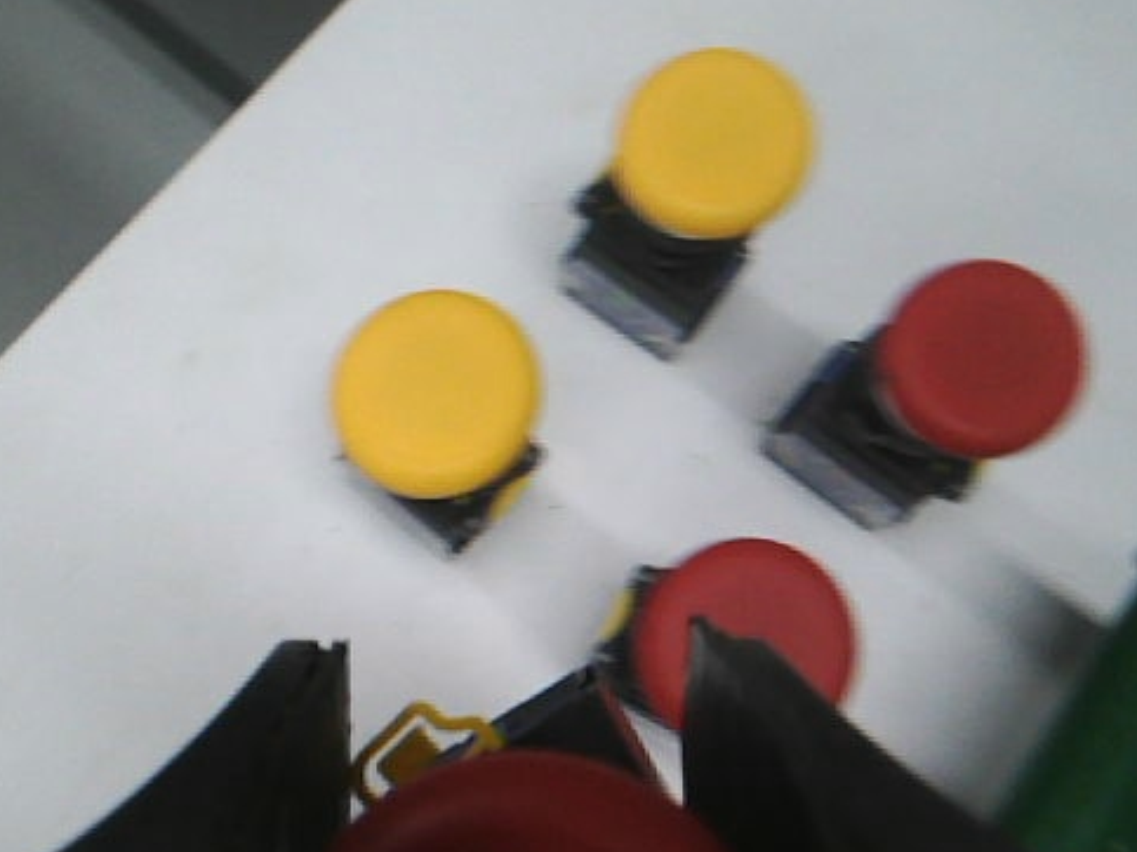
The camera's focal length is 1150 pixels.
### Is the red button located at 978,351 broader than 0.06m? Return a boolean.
false

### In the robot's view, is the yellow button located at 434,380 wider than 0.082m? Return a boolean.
false

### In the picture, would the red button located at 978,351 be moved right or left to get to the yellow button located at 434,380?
left

